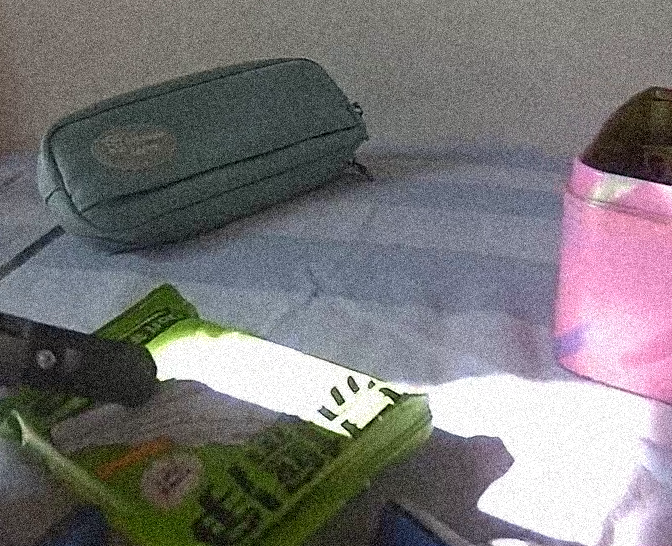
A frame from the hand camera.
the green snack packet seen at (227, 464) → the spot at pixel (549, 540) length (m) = 0.081
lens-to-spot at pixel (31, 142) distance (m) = 0.709
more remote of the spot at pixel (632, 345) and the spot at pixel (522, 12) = spot at pixel (522, 12)
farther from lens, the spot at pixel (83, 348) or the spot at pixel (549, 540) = spot at pixel (83, 348)
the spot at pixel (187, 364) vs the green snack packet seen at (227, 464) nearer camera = green snack packet seen at (227, 464)
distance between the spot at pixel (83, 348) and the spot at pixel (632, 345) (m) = 0.156
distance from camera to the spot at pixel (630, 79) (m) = 0.439
